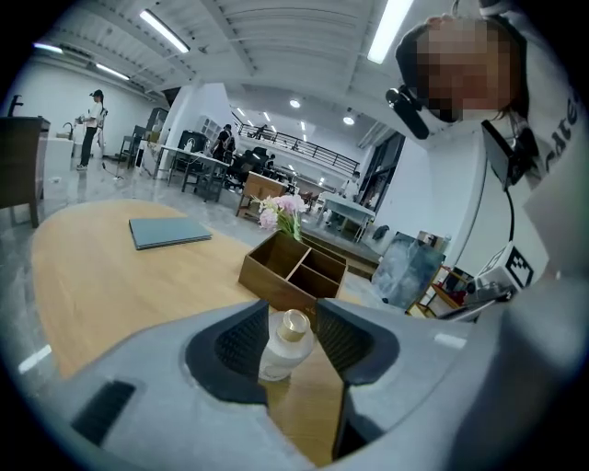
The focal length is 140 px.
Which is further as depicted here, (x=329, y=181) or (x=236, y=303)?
(x=329, y=181)

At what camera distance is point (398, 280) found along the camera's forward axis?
1282 millimetres

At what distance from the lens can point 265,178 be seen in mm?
2027

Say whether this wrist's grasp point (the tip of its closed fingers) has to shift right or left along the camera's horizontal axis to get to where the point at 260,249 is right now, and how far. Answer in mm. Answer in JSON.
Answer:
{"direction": "left", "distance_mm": 84}

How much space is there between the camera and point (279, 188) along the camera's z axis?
6.664 ft

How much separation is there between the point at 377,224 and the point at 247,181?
3.13 m

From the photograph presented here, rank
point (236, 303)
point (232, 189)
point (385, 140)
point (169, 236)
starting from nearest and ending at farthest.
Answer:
point (236, 303)
point (169, 236)
point (232, 189)
point (385, 140)

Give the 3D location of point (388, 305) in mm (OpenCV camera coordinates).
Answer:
(1095, 877, 1303)

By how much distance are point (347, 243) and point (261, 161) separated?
2473 millimetres

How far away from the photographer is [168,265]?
22.7 centimetres

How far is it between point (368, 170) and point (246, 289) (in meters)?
6.98

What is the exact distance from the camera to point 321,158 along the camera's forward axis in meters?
5.86

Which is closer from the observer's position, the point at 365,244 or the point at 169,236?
the point at 169,236

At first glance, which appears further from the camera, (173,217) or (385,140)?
(385,140)

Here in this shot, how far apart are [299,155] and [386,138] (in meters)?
3.89

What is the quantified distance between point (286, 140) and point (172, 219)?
6.88m

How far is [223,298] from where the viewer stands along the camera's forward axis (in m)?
0.23

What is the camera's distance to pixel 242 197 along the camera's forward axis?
2.14 meters

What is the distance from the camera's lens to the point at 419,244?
1.17 m

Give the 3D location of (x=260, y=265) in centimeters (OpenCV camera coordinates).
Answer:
(-6.4, 6.7, 25.6)

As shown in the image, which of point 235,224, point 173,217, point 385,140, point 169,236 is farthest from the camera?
point 385,140

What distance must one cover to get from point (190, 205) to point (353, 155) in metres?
6.57

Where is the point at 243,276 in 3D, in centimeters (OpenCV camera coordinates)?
(-10.8, 9.8, 27.5)

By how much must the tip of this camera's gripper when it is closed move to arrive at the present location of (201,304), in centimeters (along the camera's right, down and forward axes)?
(-16.6, 7.4, 8.2)

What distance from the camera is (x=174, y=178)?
2.65m

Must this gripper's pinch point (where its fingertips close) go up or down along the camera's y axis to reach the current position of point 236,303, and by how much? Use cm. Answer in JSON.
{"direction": "down", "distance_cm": 8.4}

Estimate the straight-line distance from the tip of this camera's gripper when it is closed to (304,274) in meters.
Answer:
0.18
